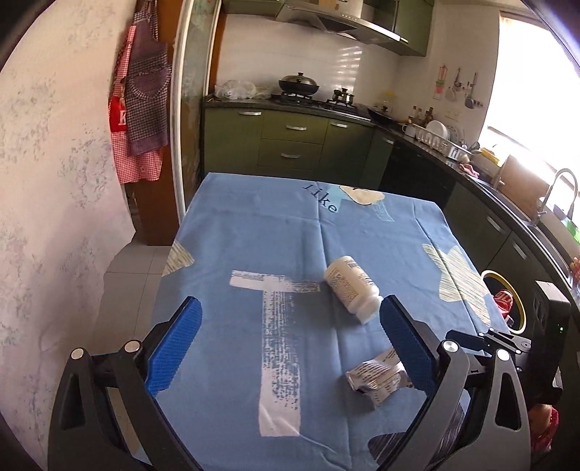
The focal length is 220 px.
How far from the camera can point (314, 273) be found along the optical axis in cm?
31.2

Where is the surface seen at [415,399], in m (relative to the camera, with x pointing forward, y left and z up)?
(0.176, -0.149, -0.186)

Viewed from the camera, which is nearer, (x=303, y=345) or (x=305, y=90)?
(x=303, y=345)

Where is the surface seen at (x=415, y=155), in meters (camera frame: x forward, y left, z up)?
(1.134, -0.778, 0.509)

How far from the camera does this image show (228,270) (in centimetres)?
29.2

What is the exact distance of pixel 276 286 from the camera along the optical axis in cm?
28.6

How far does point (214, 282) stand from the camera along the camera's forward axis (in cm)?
27.2

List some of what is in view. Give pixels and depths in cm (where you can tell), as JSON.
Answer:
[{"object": "pale wall", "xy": [54, 217]}, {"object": "crumpled silver wrapper", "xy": [377, 377], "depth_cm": 17.5}, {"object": "white plastic bottle", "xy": [352, 288], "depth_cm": 25.0}, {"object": "blue tablecloth", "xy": [254, 236], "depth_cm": 35.3}, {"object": "yellow-rimmed bin", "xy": [520, 309]}, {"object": "red can", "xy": [504, 301]}]

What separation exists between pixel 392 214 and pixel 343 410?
43.3 centimetres

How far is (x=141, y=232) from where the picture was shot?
1218 millimetres

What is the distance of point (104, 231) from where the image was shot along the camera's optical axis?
0.702 metres

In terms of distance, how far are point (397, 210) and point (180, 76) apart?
2.943 feet

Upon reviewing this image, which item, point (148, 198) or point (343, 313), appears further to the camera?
point (148, 198)

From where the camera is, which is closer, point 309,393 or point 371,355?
point 309,393

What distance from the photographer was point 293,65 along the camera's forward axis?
59.40 inches

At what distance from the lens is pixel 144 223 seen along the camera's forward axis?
110.3 centimetres

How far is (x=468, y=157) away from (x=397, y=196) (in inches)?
48.71

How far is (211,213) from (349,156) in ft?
5.014
